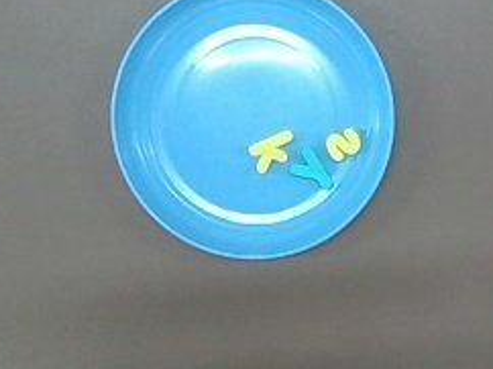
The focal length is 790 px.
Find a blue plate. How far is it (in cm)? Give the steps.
Position in the image: (251, 113)
Edge pixels: (111, 118), (394, 118)
Size in pixels = 394 - 111 = 283 px
Actual size: about 19.8 cm
Distance = focal length * actual size / size in pixels = 790 * 19.8 / 283 = 55.3 cm
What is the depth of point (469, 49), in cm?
57.8
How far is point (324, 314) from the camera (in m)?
0.595
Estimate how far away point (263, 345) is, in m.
0.596
